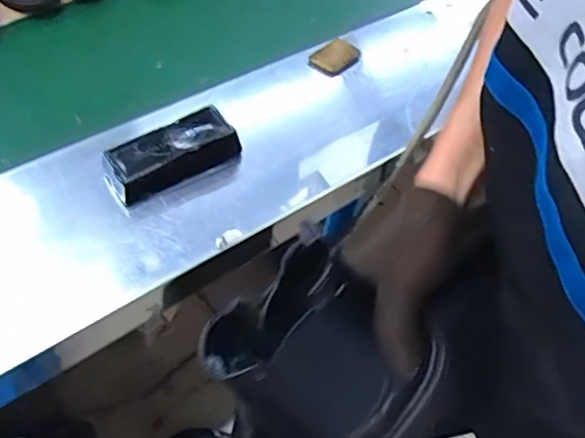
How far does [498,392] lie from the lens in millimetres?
476

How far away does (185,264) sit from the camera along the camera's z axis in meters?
0.596

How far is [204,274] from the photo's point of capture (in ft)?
2.010

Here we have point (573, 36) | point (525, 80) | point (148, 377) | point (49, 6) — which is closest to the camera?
point (573, 36)

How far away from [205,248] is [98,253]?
0.370ft

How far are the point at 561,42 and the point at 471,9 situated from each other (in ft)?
2.853

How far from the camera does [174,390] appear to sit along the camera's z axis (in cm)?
116.5

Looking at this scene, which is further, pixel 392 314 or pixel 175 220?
pixel 175 220

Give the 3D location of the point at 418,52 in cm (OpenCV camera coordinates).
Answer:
(23.3, -31.3, 107.5)

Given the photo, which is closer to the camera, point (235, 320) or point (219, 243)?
point (235, 320)

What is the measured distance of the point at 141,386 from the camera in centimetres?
118.1

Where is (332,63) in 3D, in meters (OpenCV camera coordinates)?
(0.058, -0.226, 0.823)

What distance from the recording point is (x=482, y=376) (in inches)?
19.58

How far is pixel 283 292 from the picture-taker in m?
0.360

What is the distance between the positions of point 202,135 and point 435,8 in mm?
597

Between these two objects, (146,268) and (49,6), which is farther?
(49,6)

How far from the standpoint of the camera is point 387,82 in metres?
1.120

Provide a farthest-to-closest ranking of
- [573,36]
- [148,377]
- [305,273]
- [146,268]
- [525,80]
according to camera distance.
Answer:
[148,377], [146,268], [305,273], [525,80], [573,36]

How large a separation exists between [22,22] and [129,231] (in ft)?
1.525

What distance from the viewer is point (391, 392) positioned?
380 millimetres

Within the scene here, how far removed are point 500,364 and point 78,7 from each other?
31.42 inches

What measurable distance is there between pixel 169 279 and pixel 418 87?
0.740m

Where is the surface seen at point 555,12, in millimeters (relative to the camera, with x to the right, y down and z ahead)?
(125, -99, 280)
